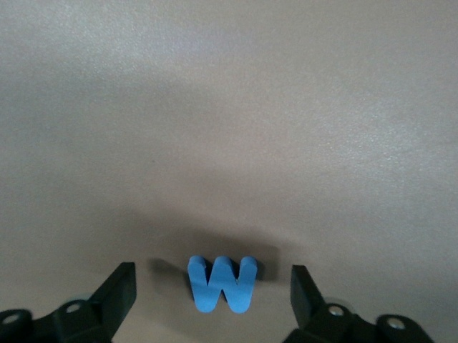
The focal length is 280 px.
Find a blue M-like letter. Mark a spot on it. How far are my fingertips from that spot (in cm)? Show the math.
Where the fingertips would meet: pixel (213, 279), depth ≈ 16.4 cm
Blue M-like letter: pixel (237, 289), depth ≈ 15.5 cm
Forward = object depth − fingertip depth = 15.5 − 16.4 = -0.9 cm
Right of the fingertips ≈ 1.4 cm
Down from the fingertips ≈ 0.2 cm
Distance = √(forward² + right² + down²) = √((-0.9)² + 1.4² + 0.2²) = 1.7 cm
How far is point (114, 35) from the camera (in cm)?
13.8
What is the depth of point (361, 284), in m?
0.16
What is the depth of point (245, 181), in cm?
15.1
